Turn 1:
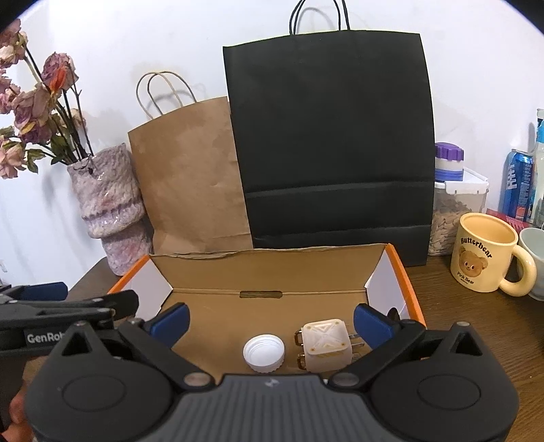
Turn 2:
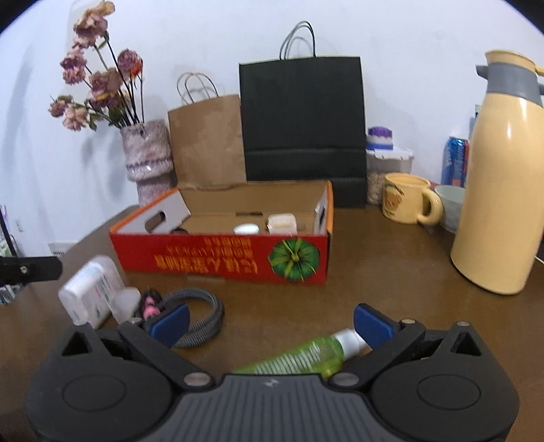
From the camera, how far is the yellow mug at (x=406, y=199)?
approx. 0.412 m
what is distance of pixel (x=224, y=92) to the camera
approx. 0.548 m
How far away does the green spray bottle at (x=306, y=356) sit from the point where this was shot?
approx. 0.179 m
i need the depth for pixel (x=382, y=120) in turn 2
approx. 0.522 m
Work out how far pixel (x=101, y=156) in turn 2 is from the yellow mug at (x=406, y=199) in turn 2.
approx. 0.902 m
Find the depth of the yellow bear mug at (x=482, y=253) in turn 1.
approx. 0.232 m
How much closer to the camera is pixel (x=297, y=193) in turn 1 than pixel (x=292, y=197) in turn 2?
0.171 m
